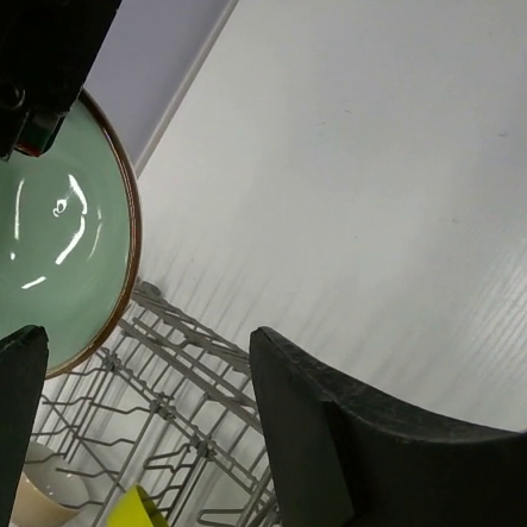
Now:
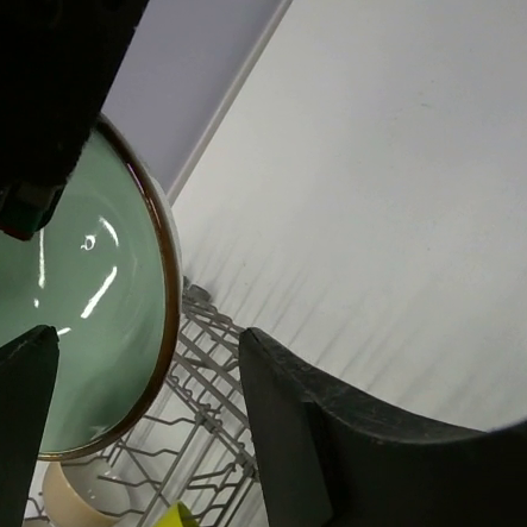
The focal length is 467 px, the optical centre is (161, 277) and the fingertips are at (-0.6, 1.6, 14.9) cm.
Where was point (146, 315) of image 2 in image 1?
[108, 272]
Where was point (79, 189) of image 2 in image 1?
[56, 155]
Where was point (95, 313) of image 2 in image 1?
[64, 265]
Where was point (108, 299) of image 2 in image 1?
[75, 254]
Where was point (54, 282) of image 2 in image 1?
[28, 239]
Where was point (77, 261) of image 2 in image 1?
[49, 221]
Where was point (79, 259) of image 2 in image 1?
[51, 220]
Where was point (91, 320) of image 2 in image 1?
[60, 269]
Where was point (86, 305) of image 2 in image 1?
[56, 257]
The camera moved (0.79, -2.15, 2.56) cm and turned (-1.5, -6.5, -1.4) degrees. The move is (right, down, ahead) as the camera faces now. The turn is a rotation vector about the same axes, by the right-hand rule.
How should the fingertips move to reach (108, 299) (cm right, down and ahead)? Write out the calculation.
Same point in image 1: (75, 254)
Lens distortion: small
Without the rotation = (75, 254) rotated by (1.5, 6.5, 1.4) degrees = (130, 241)
Parallax in y = 241 - 299 = -58 px
Pixels from centre = 241 - 277 = -36 px
Depth = (focal length * move down - pixels from centre * move ahead) / parallax = (467 * (-2.15) - (-36) * 2.56) / (-58) = (-1004.05 - (-92.16)) / (-58) = -911.89 / (-58) = 15.7 cm
Right of the camera = (x - centre x) * depth / focal length = (108 - 161) * 15.7 / 467 = -1.8 cm
Down from the camera = (y - centre y) * depth / focal length = (299 - 277) * 15.7 / 467 = 0.7 cm
From the fingertips = (right, down, depth) - fingertips = (-1.8, 0.7, 15.7) - (-0.6, 1.6, 14.9) = (-1.2, -0.9, 0.8) cm
Is that point where the fingertips would close? maybe
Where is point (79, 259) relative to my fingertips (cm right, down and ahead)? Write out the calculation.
Same point in image 1: (51, 220)
Lens distortion: small
Without the rotation = (51, 220) rotated by (1.5, 6.5, 1.4) degrees = (107, 207)
Parallax in y = 207 - 259 = -52 px
Pixels from centre = 207 - 277 = -70 px
Depth = (focal length * move down - pixels from centre * move ahead) / parallax = (467 * (-2.15) - (-70) * 2.56) / (-52) = (-1004.05 - (-179.2)) / (-52) = -824.85 / (-52) = 15.9 cm
Right of the camera = (x - centre x) * depth / focal length = (79 - 161) * 15.9 / 467 = -2.8 cm
Down from the camera = (y - centre y) * depth / focal length = (259 - 277) * 15.9 / 467 = -0.6 cm
From the fingertips = (right, down, depth) - fingertips = (-2.8, -0.6, 15.9) - (-0.6, 1.6, 14.9) = (-2.2, -2.2, 1.0) cm
Is that point where the fingertips would close? no
